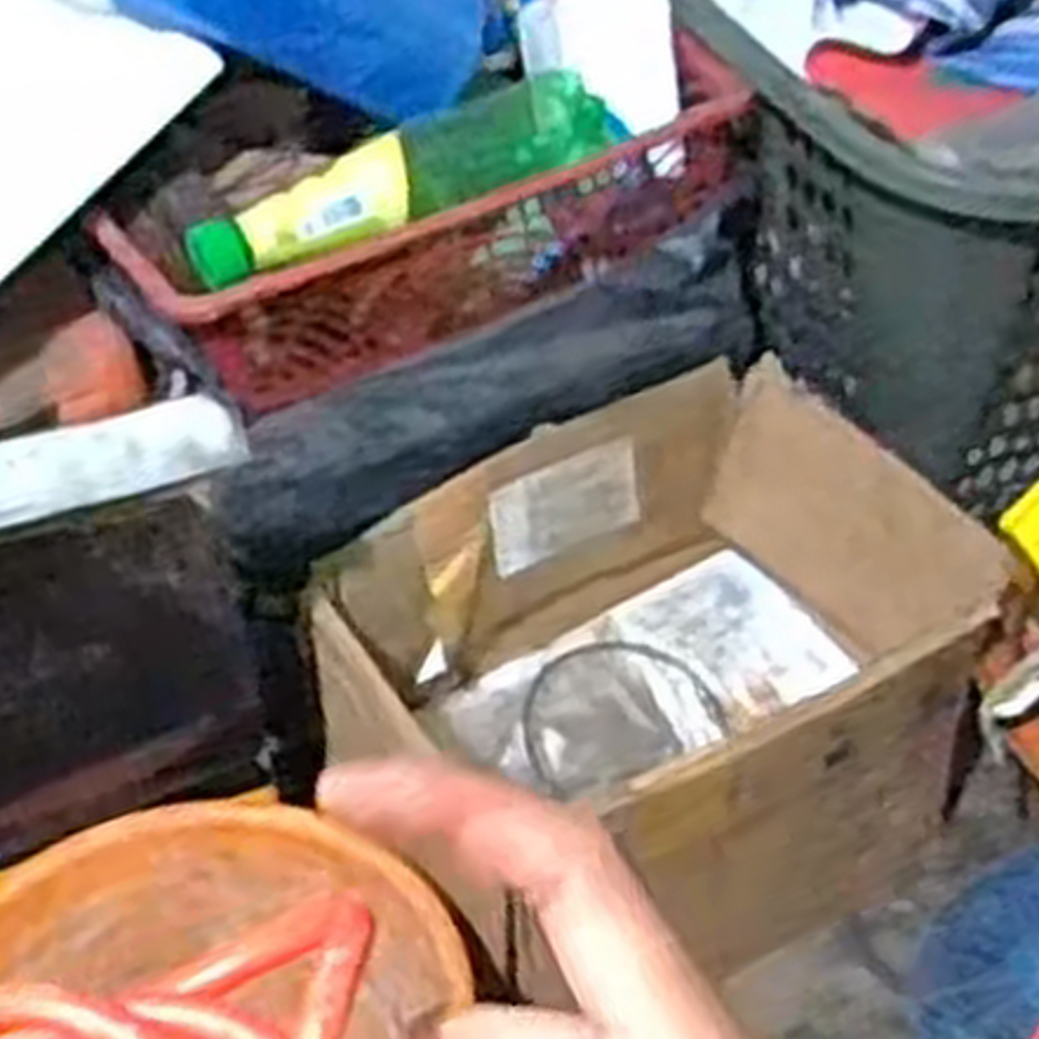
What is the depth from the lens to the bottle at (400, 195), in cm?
92.4
